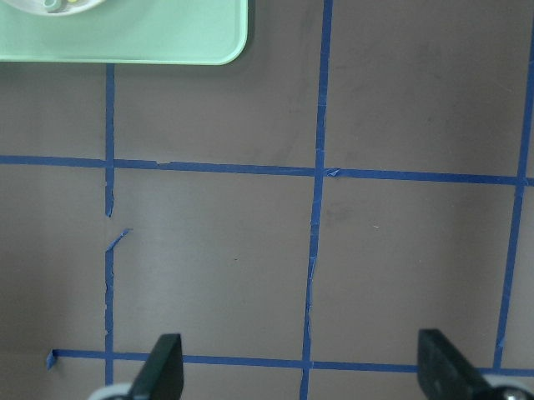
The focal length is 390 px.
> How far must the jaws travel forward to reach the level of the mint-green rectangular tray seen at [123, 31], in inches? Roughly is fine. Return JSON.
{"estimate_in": 12}
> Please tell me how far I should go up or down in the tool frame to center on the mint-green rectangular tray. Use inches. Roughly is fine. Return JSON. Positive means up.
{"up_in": 9}
